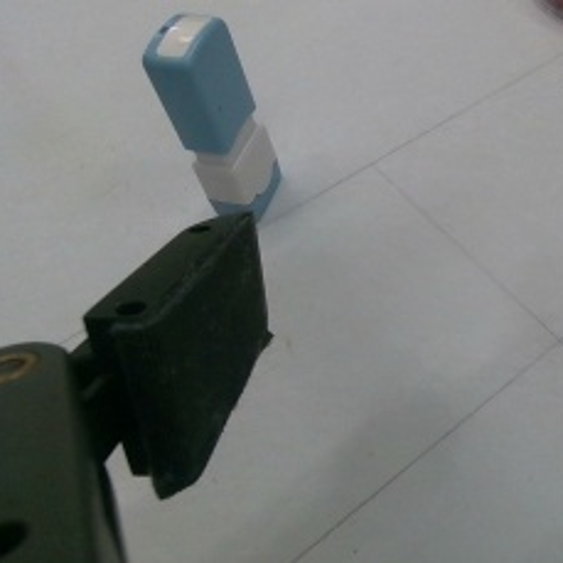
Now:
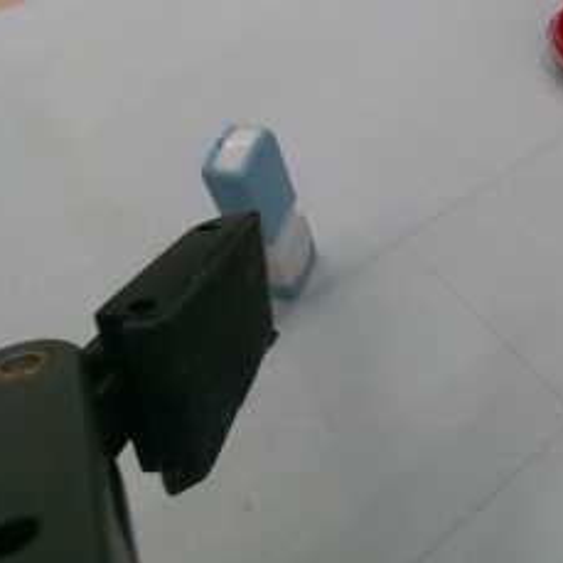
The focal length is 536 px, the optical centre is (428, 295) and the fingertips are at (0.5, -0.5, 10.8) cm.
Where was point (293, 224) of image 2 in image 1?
[253, 137]
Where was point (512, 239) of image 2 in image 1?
[492, 163]
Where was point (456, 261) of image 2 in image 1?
[430, 185]
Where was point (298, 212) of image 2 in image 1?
[259, 125]
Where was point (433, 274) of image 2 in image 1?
[406, 197]
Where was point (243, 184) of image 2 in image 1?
[190, 75]
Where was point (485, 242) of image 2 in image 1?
[463, 166]
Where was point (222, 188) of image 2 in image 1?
[166, 79]
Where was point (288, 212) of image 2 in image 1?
[247, 122]
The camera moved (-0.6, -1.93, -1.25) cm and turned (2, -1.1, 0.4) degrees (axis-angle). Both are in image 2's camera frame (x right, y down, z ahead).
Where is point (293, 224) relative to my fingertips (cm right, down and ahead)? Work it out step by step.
Same point in image 1: (253, 137)
Lens distortion: small
Without the rotation = (253, 137) rotated by (-2, 1.1, -0.4) degrees = (265, 159)
Parallax in y = 159 - 224 = -65 px
Pixels from centre = 159 - 295 = -136 px
Depth = (focal length × move down - pixels from centre × move ahead) / parallax = (536 × (-1.93) - (-136) × (-1.25)) / (-65) = (-1034.48 - 170) / (-65) = -1204.48 / (-65) = 18.5 cm
Right of the camera = (x - centre x) × depth / focal length = (293 - 428) × 18.5 / 536 = -4.7 cm
Down from the camera = (y - centre y) × depth / focal length = (224 - 295) × 18.5 / 536 = -2.5 cm
Offset = (right, down, depth) - fingertips = (-4.7, -2.5, 18.5) - (0.5, -0.5, 10.8) = (-5.2, -2.0, 7.7) cm
Between the fingers? no
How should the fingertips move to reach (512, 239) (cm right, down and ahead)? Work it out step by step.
Same point in image 1: (492, 163)
Lens distortion: small
Without the rotation = (492, 163) rotated by (-2, 1.1, -0.4) degrees = (501, 182)
Parallax in y = 182 - 239 = -57 px
Pixels from centre = 182 - 295 = -113 px
Depth = (focal length × move down - pixels from centre × move ahead) / parallax = (536 × (-1.93) - (-113) × (-1.25)) / (-57) = (-1034.48 - 141.25) / (-57) = -1175.73 / (-57) = 20.6 cm
Right of the camera = (x - centre x) × depth / focal length = (512 - 428) × 20.6 / 536 = 3.2 cm
Down from the camera = (y - centre y) × depth / focal length = (239 - 295) × 20.6 / 536 = -2.2 cm
Offset = (right, down, depth) - fingertips = (3.2, -2.2, 20.6) - (0.5, -0.5, 10.8) = (2.7, -1.7, 9.8) cm
Between the fingers? no
